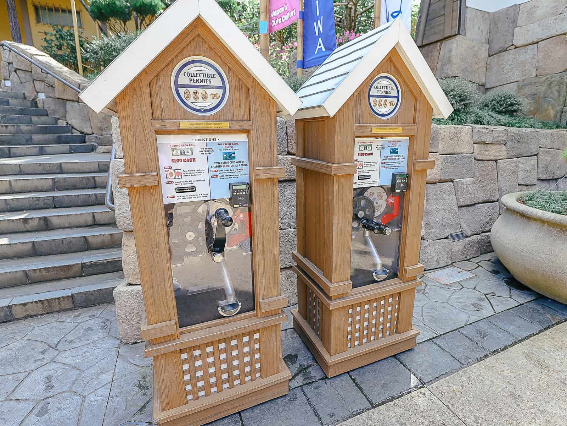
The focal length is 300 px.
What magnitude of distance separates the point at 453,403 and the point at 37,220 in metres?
4.43

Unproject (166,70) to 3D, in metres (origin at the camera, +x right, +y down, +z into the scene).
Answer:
(-0.55, -0.68, 1.43)

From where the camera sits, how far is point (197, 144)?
1564 millimetres

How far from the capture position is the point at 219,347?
1.80 meters

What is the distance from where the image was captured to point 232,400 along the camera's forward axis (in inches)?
73.6

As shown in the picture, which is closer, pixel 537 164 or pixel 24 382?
pixel 24 382

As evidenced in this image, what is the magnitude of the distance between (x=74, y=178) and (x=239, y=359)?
367cm

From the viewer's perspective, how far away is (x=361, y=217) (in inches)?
81.8

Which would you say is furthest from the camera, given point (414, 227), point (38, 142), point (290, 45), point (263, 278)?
point (290, 45)

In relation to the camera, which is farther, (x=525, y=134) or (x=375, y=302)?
(x=525, y=134)

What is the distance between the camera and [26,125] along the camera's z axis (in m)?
5.62

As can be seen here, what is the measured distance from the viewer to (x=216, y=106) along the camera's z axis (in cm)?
154

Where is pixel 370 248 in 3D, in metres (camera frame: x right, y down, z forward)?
(0.66, 0.27, 2.21)

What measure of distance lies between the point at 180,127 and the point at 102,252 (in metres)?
2.65

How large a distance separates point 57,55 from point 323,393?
11.1 m

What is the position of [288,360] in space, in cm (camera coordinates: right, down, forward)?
(4, 115, 231)

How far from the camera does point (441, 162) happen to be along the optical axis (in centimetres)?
349

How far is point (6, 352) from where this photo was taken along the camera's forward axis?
2.44 meters

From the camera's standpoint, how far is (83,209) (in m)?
3.85

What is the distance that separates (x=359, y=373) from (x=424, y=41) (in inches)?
252

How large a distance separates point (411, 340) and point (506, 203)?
2108mm

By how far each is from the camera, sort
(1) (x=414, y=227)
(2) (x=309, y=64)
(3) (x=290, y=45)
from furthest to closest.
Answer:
(3) (x=290, y=45), (2) (x=309, y=64), (1) (x=414, y=227)

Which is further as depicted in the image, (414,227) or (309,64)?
(309,64)
